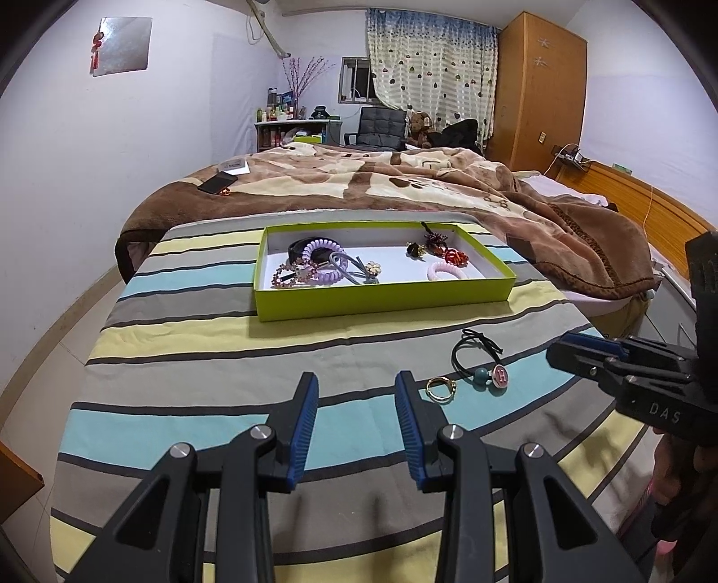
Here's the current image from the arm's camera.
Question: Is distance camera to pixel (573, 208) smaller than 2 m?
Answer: yes

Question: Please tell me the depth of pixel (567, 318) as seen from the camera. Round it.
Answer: 0.27 m

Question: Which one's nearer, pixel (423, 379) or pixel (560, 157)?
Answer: pixel (423, 379)

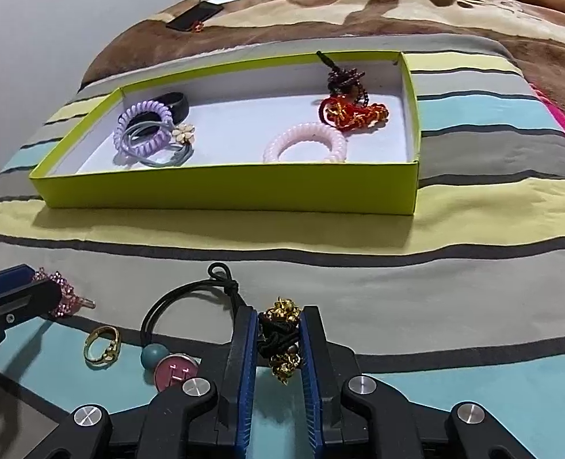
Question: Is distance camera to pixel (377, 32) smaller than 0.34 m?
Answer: no

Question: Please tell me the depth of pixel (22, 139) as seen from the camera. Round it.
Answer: 1.18 m

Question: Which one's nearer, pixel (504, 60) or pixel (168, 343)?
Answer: pixel (168, 343)

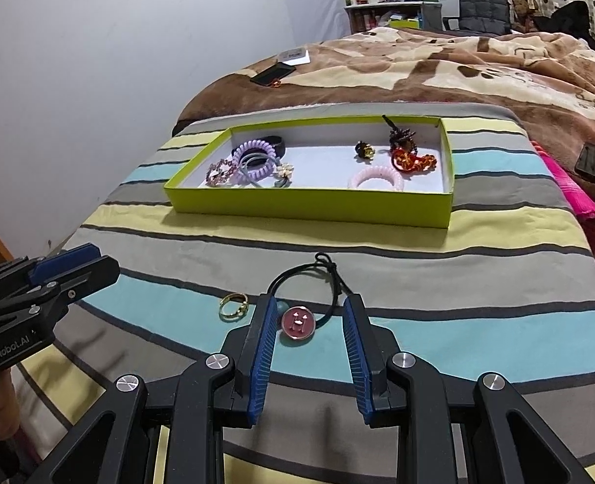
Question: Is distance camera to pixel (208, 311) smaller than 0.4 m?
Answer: yes

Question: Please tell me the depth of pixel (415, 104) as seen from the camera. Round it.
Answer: 0.39 m

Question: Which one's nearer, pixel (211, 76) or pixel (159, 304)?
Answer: pixel (159, 304)

